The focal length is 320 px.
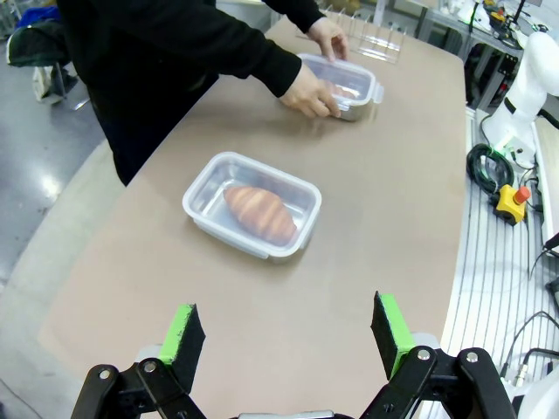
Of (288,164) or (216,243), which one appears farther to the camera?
(288,164)

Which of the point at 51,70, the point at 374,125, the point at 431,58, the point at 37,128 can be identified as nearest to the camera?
the point at 374,125

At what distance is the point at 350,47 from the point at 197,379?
87.6 cm

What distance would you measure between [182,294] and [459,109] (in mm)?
774

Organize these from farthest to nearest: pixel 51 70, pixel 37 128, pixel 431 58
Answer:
1. pixel 37 128
2. pixel 51 70
3. pixel 431 58

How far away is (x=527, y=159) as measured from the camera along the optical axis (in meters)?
0.77

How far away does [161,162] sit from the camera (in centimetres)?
57.0

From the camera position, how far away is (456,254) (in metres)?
0.50

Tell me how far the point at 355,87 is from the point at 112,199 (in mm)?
1435

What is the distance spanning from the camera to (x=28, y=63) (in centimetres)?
137.5

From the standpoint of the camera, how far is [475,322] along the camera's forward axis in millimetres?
569

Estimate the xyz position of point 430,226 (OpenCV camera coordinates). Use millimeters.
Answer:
(270, 22, 526)

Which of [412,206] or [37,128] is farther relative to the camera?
[37,128]

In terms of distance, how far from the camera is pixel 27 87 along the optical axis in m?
2.15

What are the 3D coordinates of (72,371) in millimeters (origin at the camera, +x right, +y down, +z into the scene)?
(-318, 242, 371)

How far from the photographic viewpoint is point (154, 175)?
0.56 meters

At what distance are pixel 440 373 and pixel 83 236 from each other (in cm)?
176.3

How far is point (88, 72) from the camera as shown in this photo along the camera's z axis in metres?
0.48

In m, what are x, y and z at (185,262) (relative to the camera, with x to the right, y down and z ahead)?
(-0.146, 0.075, 0.475)

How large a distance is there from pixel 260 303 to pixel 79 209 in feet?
5.12

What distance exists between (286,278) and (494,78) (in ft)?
7.11

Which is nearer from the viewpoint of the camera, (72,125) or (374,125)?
(374,125)

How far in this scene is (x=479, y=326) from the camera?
56.5 centimetres
